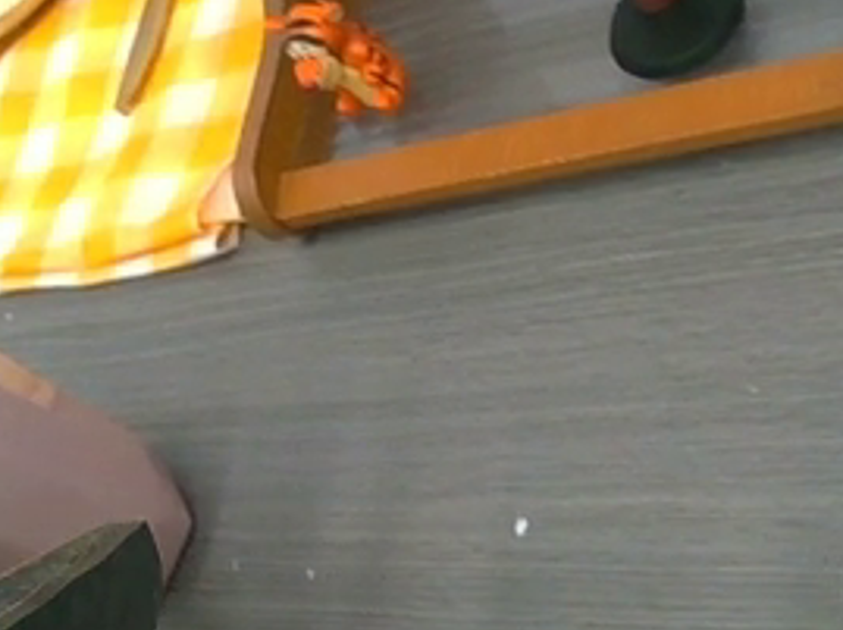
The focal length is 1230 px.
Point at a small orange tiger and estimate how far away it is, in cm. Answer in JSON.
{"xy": [336, 48], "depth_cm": 42.1}
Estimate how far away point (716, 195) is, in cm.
38.8
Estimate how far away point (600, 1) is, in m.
0.428
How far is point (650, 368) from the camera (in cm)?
37.6
